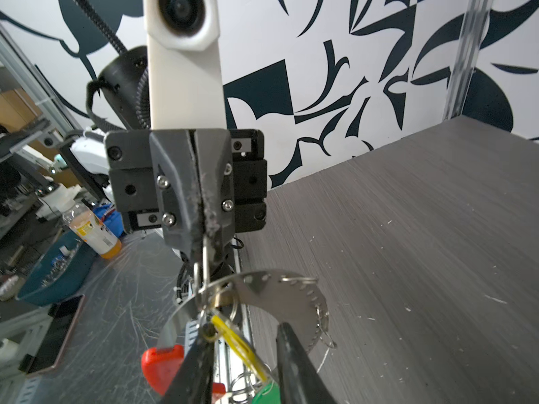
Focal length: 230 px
<question>Quick one: fingertip distance to the yellow-tagged key?</question>
<answer>0.6 centimeters from the fingertips.</answer>
